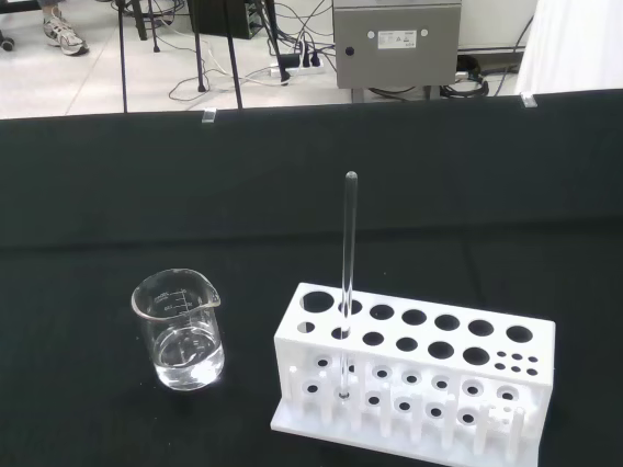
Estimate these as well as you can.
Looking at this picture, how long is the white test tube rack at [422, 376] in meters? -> About 0.227m.
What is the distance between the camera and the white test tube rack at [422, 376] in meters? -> About 0.556m.
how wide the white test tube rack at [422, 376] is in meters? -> About 0.132m.
